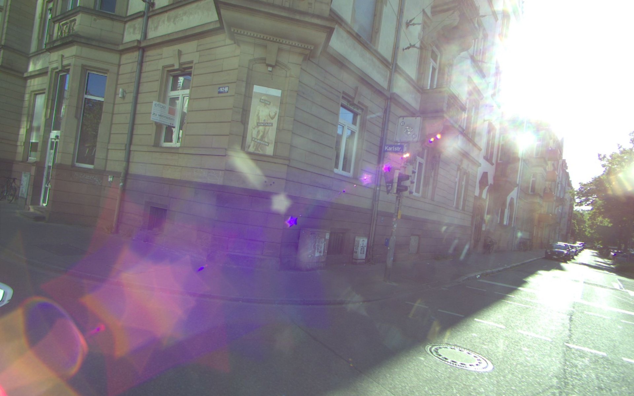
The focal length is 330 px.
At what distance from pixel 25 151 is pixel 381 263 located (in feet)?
52.6

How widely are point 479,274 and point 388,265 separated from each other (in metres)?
4.51

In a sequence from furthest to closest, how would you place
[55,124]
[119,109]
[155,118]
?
[55,124] > [119,109] > [155,118]

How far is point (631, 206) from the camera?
37.9m

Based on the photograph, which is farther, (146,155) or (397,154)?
(397,154)

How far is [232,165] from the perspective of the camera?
7375 millimetres

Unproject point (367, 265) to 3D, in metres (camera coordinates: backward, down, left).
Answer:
(-9.15, 1.58, -1.37)

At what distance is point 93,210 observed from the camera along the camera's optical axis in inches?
396

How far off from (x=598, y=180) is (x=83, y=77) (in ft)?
173

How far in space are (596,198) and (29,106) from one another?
180ft

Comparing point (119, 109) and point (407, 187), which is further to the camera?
point (119, 109)

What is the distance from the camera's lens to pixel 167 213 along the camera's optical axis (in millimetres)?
8949

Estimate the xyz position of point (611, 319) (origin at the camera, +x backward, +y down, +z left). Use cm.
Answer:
(-702, 233, -631)

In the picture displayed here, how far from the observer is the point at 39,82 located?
13919 mm

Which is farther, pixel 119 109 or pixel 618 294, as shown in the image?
pixel 618 294

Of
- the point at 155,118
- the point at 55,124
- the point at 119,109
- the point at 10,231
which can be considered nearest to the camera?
the point at 10,231

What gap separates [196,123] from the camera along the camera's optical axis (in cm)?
822

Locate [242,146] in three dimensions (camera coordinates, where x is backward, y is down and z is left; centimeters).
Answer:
(-740, -133, 172)

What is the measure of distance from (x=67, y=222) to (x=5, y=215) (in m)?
1.82

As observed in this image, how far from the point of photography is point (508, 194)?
90.2 ft

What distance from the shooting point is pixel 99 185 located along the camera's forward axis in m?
10.1

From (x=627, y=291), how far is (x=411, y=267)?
9548 millimetres

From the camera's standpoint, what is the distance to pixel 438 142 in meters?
13.9
